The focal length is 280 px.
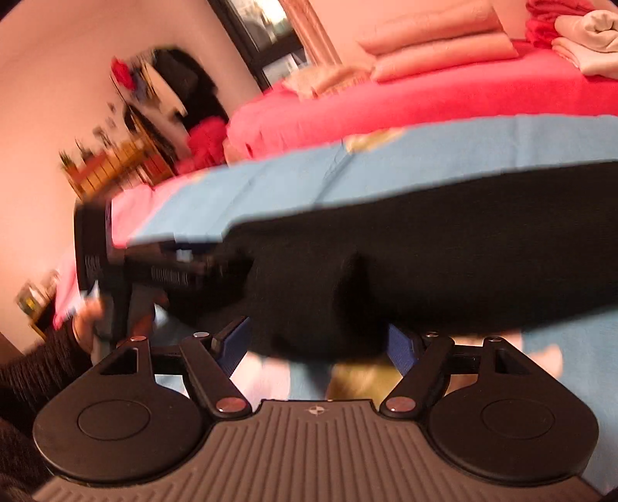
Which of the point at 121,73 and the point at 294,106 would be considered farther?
the point at 121,73

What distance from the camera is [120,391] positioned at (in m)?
0.05

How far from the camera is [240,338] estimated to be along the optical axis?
11.3 cm

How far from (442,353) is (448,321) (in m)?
0.06

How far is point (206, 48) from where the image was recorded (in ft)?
6.63

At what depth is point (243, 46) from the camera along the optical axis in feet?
6.69

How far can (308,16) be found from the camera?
1335 millimetres

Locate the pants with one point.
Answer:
(425, 248)

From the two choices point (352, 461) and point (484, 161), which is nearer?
point (352, 461)

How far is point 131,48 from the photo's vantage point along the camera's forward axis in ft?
5.85

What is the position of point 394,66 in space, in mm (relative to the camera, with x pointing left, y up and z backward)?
(-266, 617, -798)

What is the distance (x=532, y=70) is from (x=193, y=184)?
1033 millimetres

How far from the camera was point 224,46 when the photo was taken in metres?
2.05

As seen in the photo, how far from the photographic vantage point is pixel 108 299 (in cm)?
21.5

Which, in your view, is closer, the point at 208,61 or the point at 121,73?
the point at 121,73

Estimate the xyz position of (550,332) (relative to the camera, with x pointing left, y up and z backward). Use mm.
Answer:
(-128, -43, -115)

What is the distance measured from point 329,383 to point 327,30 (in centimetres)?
184.4

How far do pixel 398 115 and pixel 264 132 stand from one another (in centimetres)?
64.7
